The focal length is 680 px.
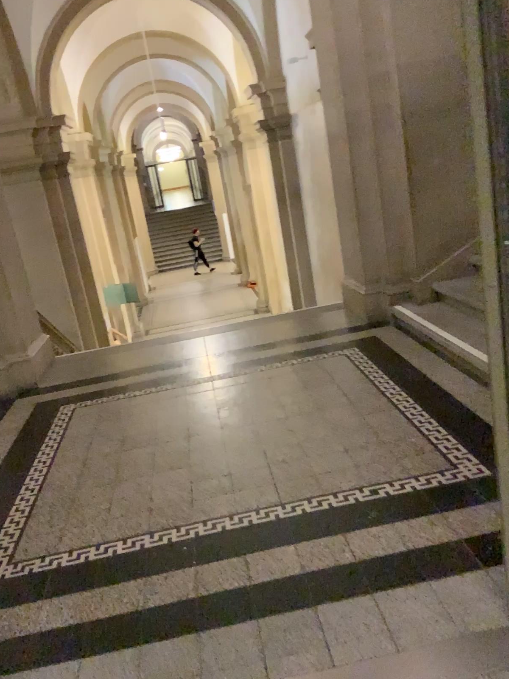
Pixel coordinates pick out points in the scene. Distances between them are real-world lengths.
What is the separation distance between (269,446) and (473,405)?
1.13 metres

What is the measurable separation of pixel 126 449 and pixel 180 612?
5.39ft

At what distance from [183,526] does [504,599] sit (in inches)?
55.4

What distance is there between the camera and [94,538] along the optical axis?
299cm

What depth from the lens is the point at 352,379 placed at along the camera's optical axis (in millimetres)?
4461

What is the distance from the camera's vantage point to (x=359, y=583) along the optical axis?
2.38 meters

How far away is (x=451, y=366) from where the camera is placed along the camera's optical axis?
426cm

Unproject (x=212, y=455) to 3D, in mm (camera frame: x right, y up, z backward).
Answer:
(-227, -630, -3648)

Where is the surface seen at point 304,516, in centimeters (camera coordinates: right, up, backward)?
(22, -76, -289)

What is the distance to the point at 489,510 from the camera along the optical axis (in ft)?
8.78

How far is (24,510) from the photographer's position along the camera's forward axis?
11.1 feet

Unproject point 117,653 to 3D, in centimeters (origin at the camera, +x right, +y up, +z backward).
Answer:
(-45, -104, -223)

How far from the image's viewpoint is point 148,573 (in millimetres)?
2657

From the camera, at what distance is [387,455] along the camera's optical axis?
10.9 feet

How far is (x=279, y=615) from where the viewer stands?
2.28 meters
